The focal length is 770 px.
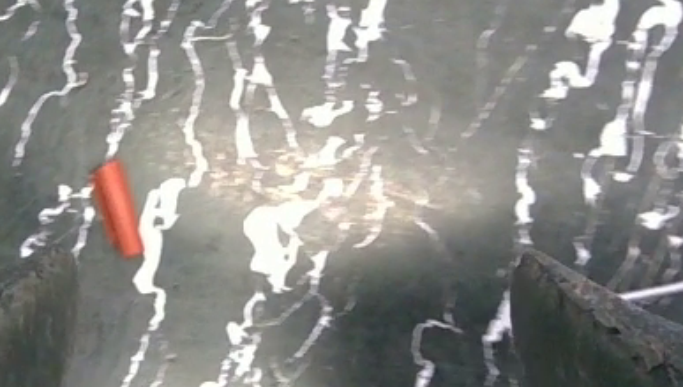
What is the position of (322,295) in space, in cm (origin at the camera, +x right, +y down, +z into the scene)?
(-1.0, 4.7, 35.8)

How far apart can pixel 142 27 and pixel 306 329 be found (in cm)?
15.6

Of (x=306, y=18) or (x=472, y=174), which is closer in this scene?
(x=306, y=18)

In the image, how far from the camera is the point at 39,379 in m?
0.126

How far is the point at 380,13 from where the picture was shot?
1.198 feet

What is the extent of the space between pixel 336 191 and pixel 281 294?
5.4 centimetres

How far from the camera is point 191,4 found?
1.109 feet

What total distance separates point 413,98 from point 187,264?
0.133 m

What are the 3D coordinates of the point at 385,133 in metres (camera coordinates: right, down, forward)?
(0.021, -0.029, 0.366)

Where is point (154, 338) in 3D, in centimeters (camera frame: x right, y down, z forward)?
(-8.3, 6.4, 33.5)

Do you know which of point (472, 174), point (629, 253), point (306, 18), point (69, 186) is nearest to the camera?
point (69, 186)

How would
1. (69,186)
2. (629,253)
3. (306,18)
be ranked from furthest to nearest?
(629,253)
(306,18)
(69,186)

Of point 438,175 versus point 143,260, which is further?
point 438,175

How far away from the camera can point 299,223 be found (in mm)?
354

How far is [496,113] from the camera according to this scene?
384 millimetres

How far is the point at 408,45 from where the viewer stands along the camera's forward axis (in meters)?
0.370

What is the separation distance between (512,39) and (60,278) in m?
0.295

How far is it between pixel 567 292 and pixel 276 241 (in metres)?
0.239

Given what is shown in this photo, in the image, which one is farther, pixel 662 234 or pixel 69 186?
pixel 662 234

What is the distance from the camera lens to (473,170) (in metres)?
0.380

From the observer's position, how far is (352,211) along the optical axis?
1.187ft

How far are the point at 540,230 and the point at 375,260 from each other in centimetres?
9.0

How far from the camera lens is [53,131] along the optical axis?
32.1 cm
